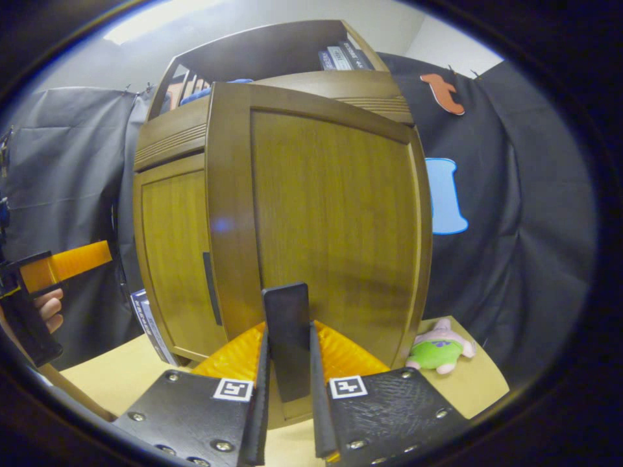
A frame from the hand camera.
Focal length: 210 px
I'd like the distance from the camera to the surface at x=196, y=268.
approximately 24.9cm
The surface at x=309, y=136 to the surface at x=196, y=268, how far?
approximately 23.8cm
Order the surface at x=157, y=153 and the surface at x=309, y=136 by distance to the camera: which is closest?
the surface at x=309, y=136
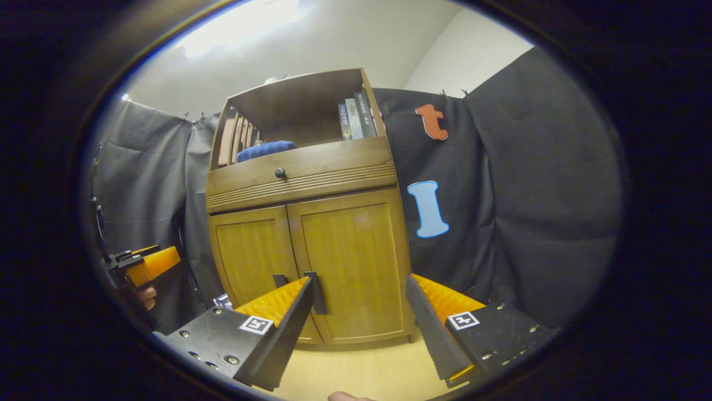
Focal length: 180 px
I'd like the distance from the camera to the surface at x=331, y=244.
approximately 31.5cm
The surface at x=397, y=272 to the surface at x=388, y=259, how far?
approximately 3.7cm
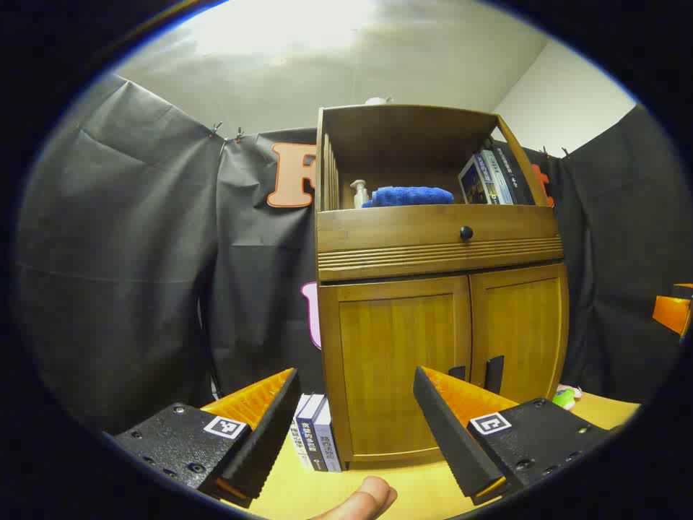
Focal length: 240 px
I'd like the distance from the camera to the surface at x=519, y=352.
approximately 33.2cm
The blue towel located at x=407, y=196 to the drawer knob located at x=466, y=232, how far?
approximately 13.9cm
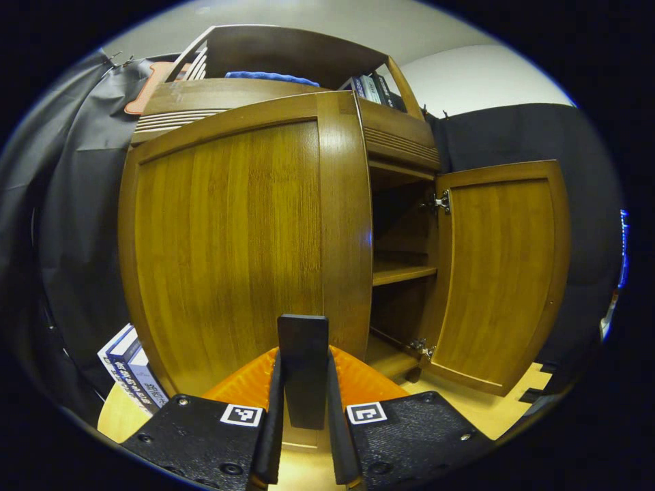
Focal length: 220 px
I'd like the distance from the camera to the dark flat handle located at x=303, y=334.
approximately 10.5cm
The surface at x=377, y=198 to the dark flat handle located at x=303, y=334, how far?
approximately 51.8cm
